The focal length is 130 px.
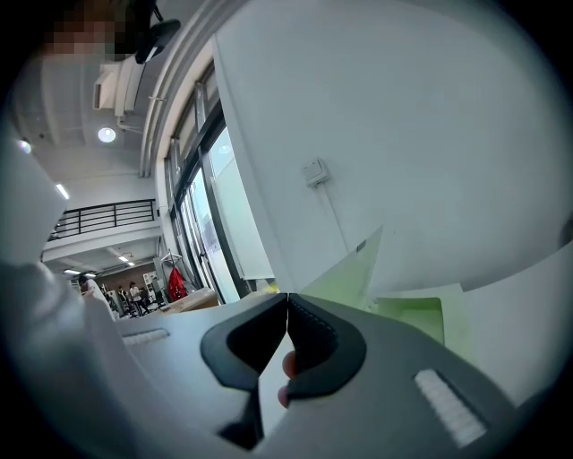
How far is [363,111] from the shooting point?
13.42 inches

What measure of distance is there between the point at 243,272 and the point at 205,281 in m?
1.41

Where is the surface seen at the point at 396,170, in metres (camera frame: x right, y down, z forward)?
(0.331, -0.171, 0.333)

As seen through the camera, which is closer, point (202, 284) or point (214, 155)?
point (214, 155)

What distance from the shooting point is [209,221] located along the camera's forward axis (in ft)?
5.59

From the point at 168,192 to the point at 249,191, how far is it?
4.15 m

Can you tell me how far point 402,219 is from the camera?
13.61 inches

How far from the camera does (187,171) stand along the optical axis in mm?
1867

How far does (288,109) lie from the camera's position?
0.49 meters

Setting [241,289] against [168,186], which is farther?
[168,186]

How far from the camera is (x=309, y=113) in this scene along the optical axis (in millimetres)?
447

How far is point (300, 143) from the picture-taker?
1.629 feet

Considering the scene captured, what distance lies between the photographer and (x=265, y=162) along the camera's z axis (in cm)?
60.9

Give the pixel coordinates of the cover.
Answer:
(350, 266)

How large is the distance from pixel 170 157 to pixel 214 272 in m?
3.73

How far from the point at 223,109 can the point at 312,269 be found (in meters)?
1.16

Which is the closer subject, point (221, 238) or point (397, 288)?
point (397, 288)

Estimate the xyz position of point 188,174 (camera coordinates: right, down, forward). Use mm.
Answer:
(-1687, -892, 1927)
